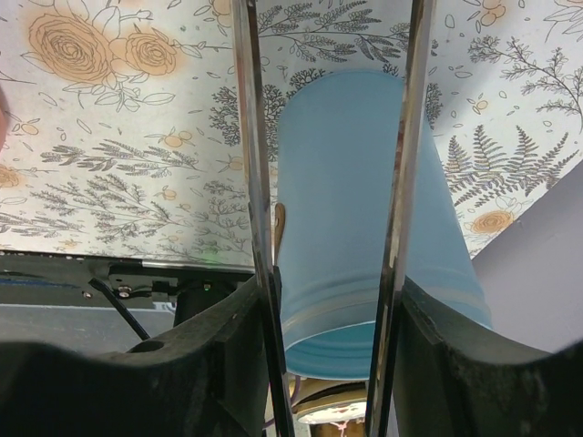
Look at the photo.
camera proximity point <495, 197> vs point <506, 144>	point <506, 144>
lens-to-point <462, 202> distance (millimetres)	348
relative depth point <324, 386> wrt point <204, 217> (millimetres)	343
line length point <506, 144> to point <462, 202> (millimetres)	75
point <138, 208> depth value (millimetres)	349
